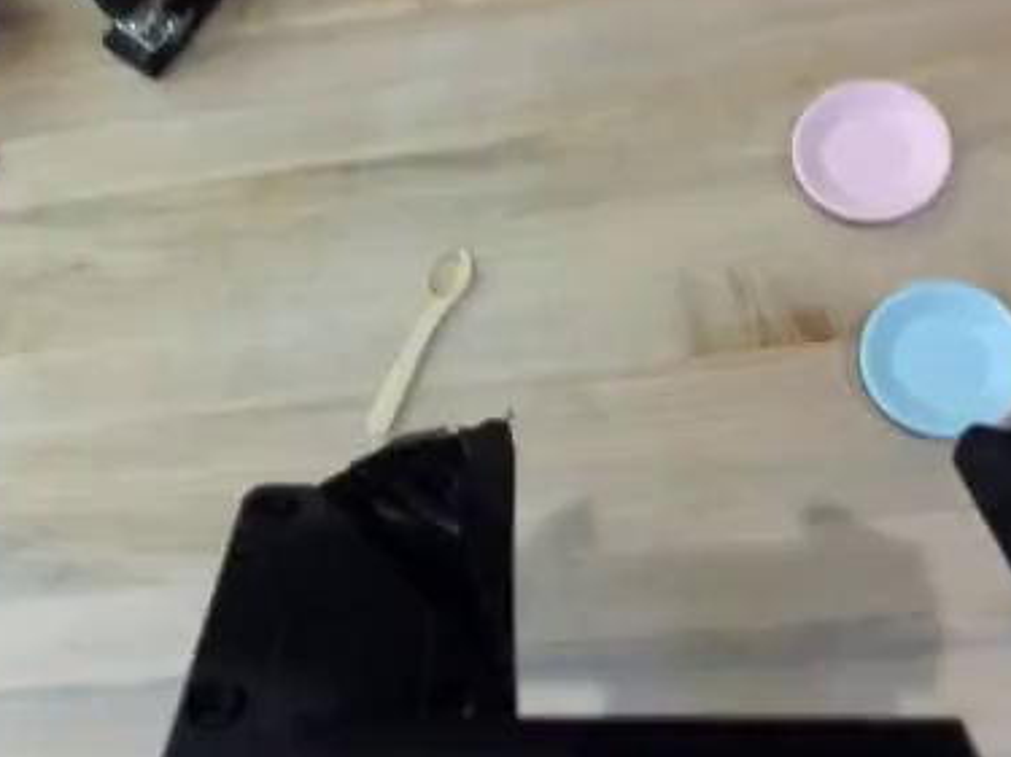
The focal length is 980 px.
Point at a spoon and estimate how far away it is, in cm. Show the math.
Position in the image: (454, 268)
Edges: (372, 435), (463, 252)
Apparent size = √((463 - 372)² + (435 - 252)²) = 204 px
True size ≈ 11.1 cm
Distance = focal length × true size / apparent size = 980 × 11.1 / 204 = 53.3 cm
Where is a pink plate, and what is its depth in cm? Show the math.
Position in the image: (874, 146)
Edges: (793, 152), (950, 152)
Apparent size = 950 - 793 = 157 px
True size ≈ 7.8 cm
Distance = focal length × true size / apparent size = 980 × 7.8 / 157 = 48.7 cm
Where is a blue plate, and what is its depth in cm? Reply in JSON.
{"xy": [944, 348], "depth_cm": 48.5}
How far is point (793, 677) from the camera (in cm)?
46.5
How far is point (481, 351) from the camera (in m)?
0.52
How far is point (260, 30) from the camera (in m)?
0.58
